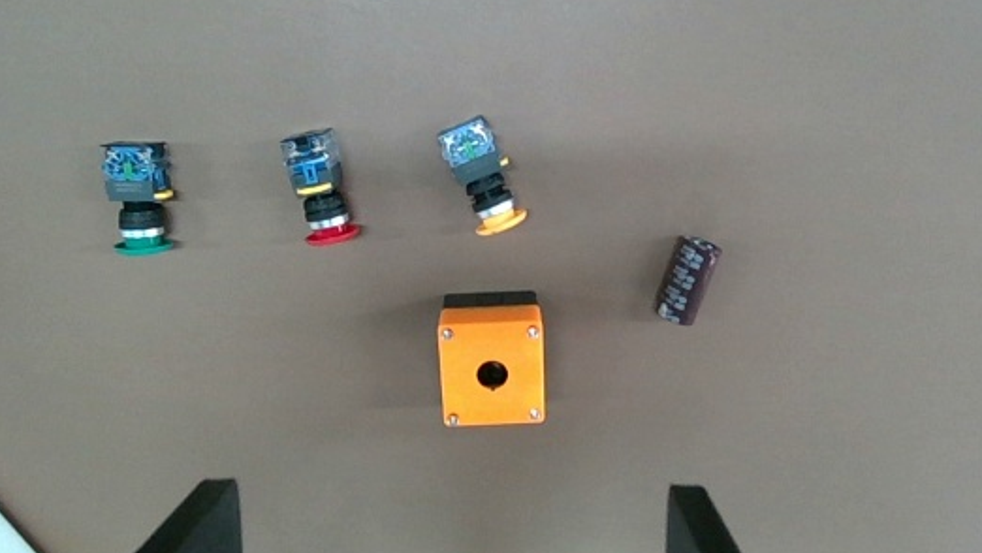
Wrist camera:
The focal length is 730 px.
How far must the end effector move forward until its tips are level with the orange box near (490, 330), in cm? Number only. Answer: 33.5
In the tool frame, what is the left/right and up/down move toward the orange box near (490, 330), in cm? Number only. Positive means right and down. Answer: (0.1, 4.3)
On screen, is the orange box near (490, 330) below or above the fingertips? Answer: above
